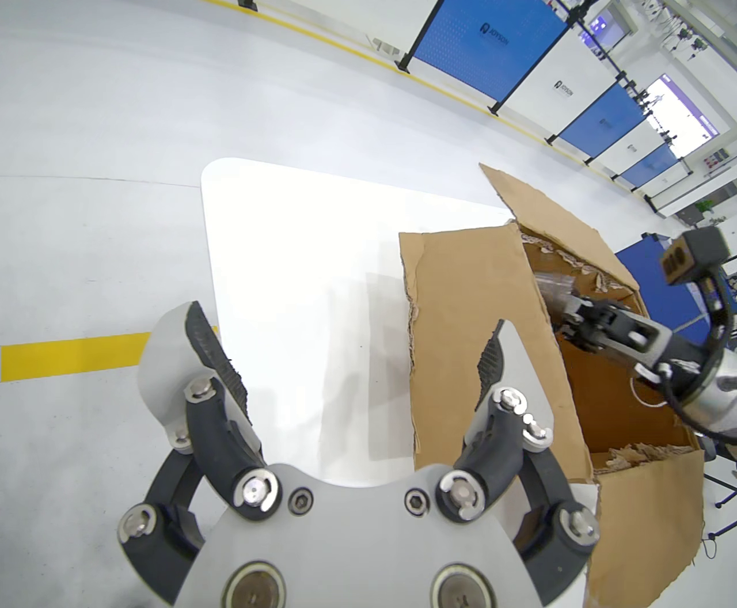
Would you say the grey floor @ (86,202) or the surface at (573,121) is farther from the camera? The surface at (573,121).
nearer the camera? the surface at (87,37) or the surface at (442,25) The surface at (87,37).
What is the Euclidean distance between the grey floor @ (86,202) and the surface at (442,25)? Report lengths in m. 3.08m.
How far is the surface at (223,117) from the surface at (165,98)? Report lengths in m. 0.26m.
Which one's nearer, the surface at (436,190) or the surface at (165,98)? The surface at (165,98).
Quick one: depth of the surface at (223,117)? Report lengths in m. 1.30m.
